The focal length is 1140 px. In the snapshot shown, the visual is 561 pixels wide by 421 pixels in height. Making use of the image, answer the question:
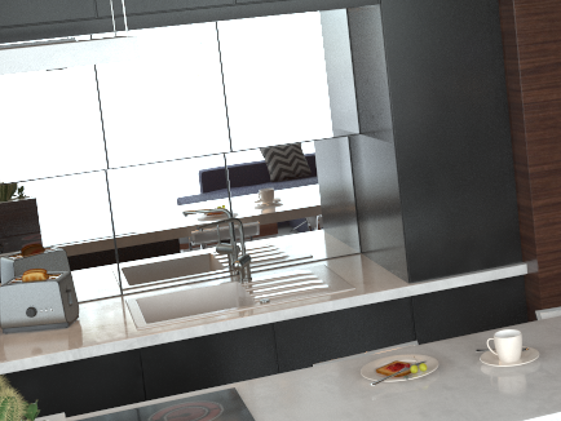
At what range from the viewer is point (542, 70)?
437 centimetres

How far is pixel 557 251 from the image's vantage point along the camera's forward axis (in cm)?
450

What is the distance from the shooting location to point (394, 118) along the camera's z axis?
4416 millimetres

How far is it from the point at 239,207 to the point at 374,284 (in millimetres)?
767

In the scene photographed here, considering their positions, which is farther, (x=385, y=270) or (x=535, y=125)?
(x=385, y=270)

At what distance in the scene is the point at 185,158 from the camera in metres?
4.75

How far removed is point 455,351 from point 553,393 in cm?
52

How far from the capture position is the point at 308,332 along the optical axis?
4466 mm

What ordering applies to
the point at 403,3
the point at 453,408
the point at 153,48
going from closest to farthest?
the point at 453,408 → the point at 403,3 → the point at 153,48

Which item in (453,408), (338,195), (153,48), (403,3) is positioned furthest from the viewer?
(338,195)

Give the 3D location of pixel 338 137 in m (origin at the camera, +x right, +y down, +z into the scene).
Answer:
(0.25, -0.31, 4.87)

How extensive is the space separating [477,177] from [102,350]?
157cm

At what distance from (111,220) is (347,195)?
40.2 inches

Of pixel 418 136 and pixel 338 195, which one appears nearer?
pixel 418 136

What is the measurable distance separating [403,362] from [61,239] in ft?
6.18

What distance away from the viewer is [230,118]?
476cm

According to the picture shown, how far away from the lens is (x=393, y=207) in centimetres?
458

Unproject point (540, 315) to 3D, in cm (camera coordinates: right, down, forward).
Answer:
(92, 37, 400)

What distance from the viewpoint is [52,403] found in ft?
14.1

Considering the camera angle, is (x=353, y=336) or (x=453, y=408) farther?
(x=353, y=336)

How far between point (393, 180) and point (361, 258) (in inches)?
25.4

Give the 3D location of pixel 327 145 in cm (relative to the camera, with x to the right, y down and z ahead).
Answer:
(21, -29, 507)

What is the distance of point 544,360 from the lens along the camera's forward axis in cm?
342
